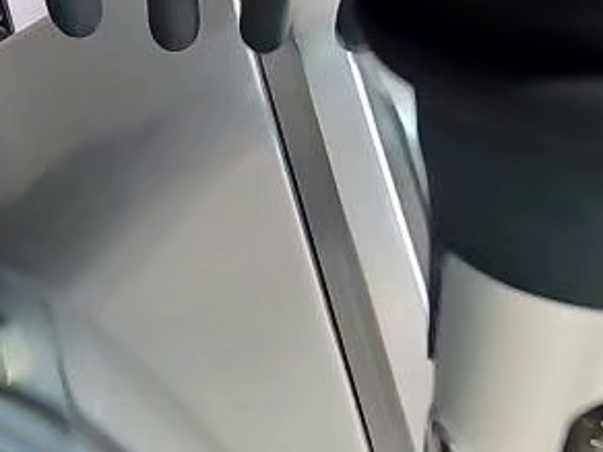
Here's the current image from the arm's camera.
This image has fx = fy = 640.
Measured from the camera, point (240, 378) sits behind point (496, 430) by 12.7 centimeters.
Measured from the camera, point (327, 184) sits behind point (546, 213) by 12.5 centimeters.
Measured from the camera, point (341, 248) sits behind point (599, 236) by 12.6 centimeters.
